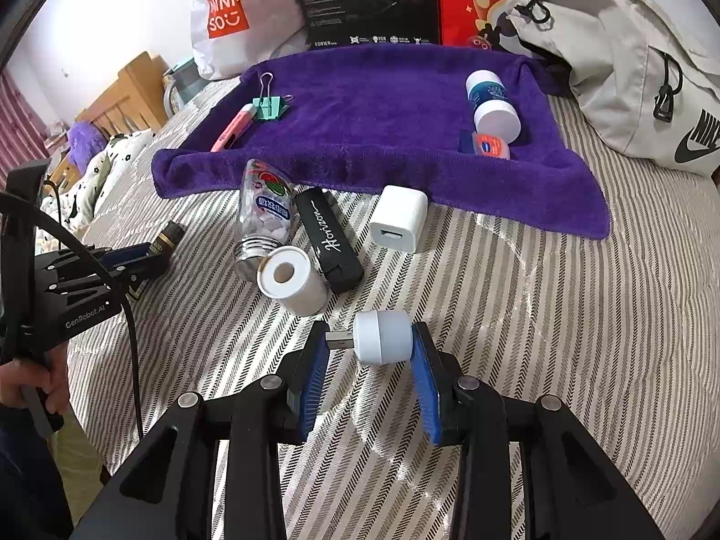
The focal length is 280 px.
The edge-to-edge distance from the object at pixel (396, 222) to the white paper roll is 36 mm.
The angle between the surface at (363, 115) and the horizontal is 1 degree.
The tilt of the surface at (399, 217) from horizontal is 2 degrees.
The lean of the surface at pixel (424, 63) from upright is 30 degrees.
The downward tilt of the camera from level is 61 degrees.
